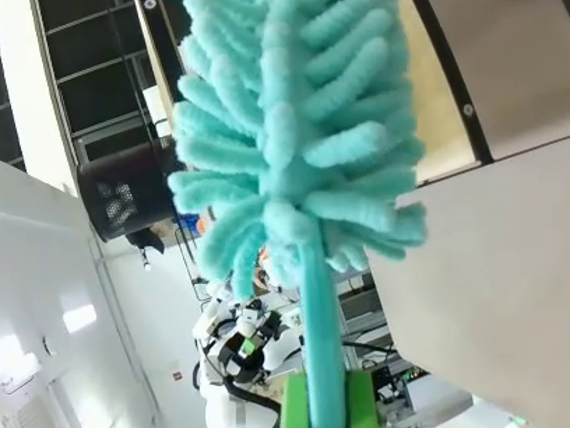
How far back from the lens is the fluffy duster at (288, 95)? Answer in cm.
12.5

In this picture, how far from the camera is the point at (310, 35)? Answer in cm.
12.9

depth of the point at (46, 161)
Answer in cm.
503.9

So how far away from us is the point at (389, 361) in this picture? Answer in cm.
249.8

